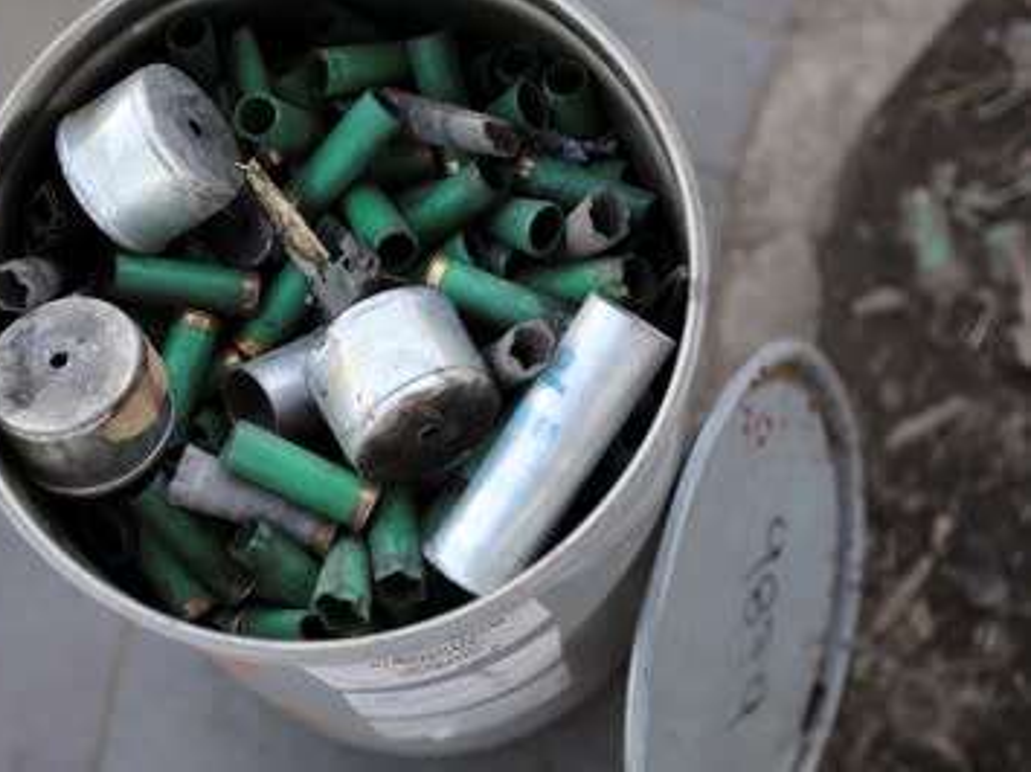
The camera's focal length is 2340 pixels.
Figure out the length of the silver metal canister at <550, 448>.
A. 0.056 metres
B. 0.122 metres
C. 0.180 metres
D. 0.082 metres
B
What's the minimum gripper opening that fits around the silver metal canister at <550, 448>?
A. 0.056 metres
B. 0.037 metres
B
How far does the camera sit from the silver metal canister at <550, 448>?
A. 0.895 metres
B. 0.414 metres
A
